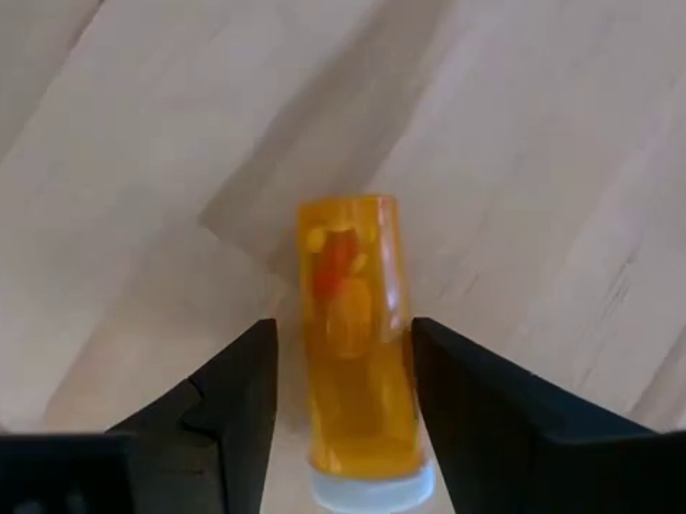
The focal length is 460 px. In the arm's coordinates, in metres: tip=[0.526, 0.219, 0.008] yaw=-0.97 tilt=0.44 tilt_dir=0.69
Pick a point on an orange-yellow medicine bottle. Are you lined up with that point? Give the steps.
Orange-yellow medicine bottle: pixel (356, 329)
Spot straight below the gripper: (353, 336)
Gap right in the image ≈ 0.000 m
Gap up in the image ≈ 0.002 m
Image right, in the arm's axes = (cos(yaw), sin(yaw)) = (cos(-0.97), sin(-0.97)) = (0.565, -0.825)
Image up, in the arm's axes = (-sin(yaw), cos(yaw)) = (0.825, 0.565)
Move = gap right × image right + gap up × image up = 0.000 × (0.565, -0.825) + 0.002 × (0.825, 0.565) = (0.002, 0.001) m
Goal = tip + move = (0.526, 0.219) + (0.002, 0.001) = (0.528, 0.220) m
Distance to move = √(0.002² + 0.001²) = 0.002 m
Lined up (within 0.02 m)? 0.002 < 0.02, so yes
